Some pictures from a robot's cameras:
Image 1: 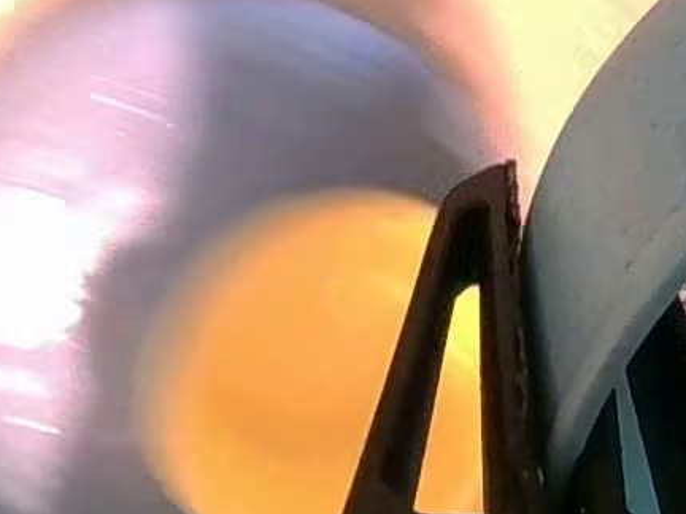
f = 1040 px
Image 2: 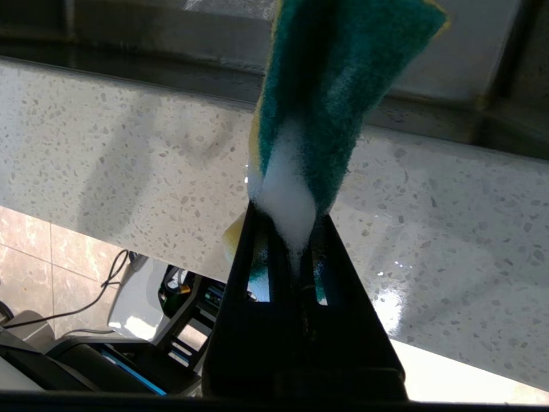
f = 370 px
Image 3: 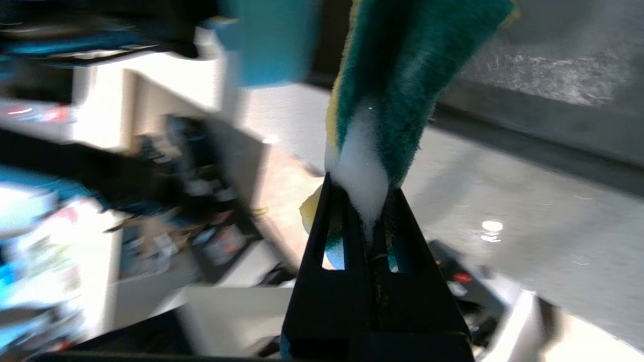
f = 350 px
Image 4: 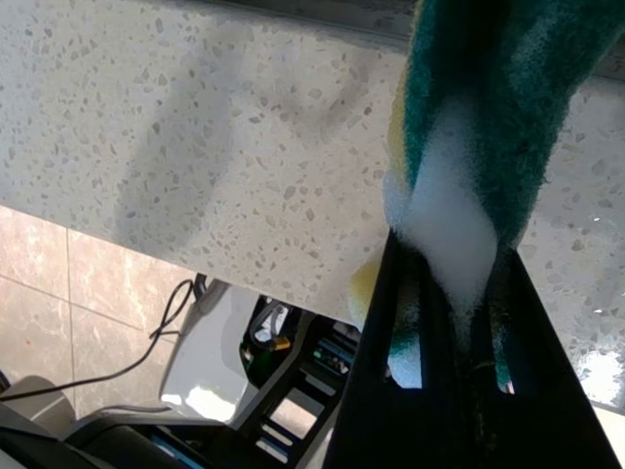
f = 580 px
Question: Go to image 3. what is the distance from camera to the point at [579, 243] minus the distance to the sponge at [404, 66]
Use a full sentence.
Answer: Relative to the sponge at [404, 66], the point at [579, 243] is further back by 18.1 cm.

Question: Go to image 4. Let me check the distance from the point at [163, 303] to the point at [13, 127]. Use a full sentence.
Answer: Measured in 3D, the distance from the point at [163, 303] to the point at [13, 127] is 122.5 cm.

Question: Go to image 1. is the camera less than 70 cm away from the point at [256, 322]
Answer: Yes

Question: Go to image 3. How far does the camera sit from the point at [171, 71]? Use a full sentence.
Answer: The image puts the point at [171, 71] at a depth of 77.0 cm.

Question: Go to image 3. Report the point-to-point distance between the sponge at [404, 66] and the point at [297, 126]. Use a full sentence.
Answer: Taking depth into account, the sponge at [404, 66] and the point at [297, 126] are 40.8 cm apart.

